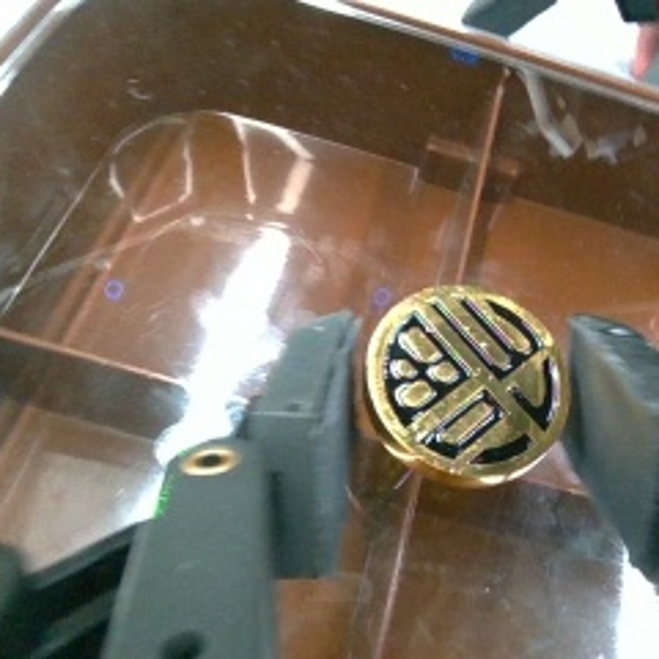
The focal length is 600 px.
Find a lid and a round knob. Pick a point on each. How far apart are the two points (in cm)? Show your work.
Lid: pixel (171, 275), depth ≈ 18.8 cm
Round knob: pixel (465, 383), depth ≈ 9.3 cm
Difference across the image ≈ 8.7 cm
Depth difference = 18.8 − 9.3 = 9.5 cm
Distance = √(difference across the image² + depth difference²) = √(8.7² + 9.5²) = 12.9 cm
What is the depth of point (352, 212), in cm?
21.1
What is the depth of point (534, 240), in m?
0.219
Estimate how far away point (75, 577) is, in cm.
6.3
